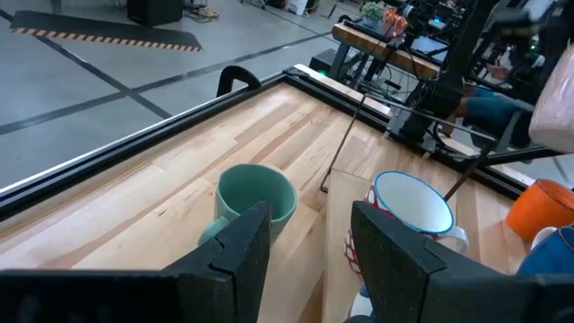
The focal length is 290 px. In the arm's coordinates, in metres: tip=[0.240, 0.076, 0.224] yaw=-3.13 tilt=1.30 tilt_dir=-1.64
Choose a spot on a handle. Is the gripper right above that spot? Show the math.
Handle: at (457, 232)
Spot straight below the gripper: below the image
Error right in the image ≈ 0.191 m
Error up in the image ≈ 0.114 m
Image right, in the arm's axes = (cos(yaw), sin(yaw)) = (cos(-3.13), sin(-3.13)) = (-1.000, -0.012)
Image up, in the arm's axes = (-sin(yaw), cos(yaw)) = (0.012, -1.000)
Move = error right × image right + error up × image up = 0.191 × (-1.000, -0.012) + 0.114 × (0.012, -1.000) = (-0.190, -0.116) m
New position = tip + move = (0.240, 0.076) + (-0.190, -0.116) = (0.050, -0.040) m
Distance to move = √((-0.190)² + (-0.116)²) = 0.223 m
Lined up (within 0.02 m)? 0.223 ≥ 0.02, so no
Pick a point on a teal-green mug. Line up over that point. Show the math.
Teal-green mug: at (249, 184)
Spot straight below the gripper: below the image
Error right in the image ≈ -0.015 m
Error up in the image ≈ 0.195 m
Image right, in the arm's axes = (cos(yaw), sin(yaw)) = (cos(-3.13), sin(-3.13)) = (-1.000, -0.012)
Image up, in the arm's axes = (-sin(yaw), cos(yaw)) = (0.012, -1.000)
Move = error right × image right + error up × image up = -0.015 × (-1.000, -0.012) + 0.195 × (0.012, -1.000) = (0.017, -0.195) m
New position = tip + move = (0.240, 0.076) + (0.017, -0.195) = (0.257, -0.119) m
Distance to move = √(0.017² + (-0.195)²) = 0.196 m
Lined up before moving (within 0.02 m)? 0.196 ≥ 0.02, so no
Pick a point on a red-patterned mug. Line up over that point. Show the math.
Red-patterned mug: at (401, 196)
Spot straight below the gripper: below the image
Error right in the image ≈ 0.135 m
Error up in the image ≈ 0.143 m
Image right, in the arm's axes = (cos(yaw), sin(yaw)) = (cos(-3.13), sin(-3.13)) = (-1.000, -0.012)
Image up, in the arm's axes = (-sin(yaw), cos(yaw)) = (0.012, -1.000)
Move = error right × image right + error up × image up = 0.135 × (-1.000, -0.012) + 0.143 × (0.012, -1.000) = (-0.133, -0.145) m
New position = tip + move = (0.240, 0.076) + (-0.133, -0.145) = (0.107, -0.069) m
Distance to move = √((-0.133)² + (-0.145)²) = 0.197 m
Lined up before moving (within 0.02 m)? 0.197 ≥ 0.02, so no
